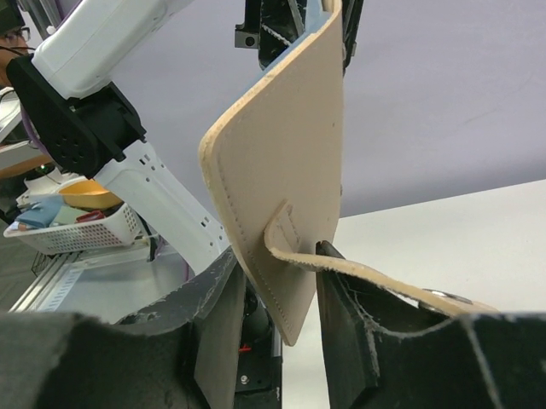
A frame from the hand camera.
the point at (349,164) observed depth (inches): 29.9
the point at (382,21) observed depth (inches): 24.4
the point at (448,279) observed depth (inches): 22.2
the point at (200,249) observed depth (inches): 18.1
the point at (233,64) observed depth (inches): 26.2
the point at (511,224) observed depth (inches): 24.9
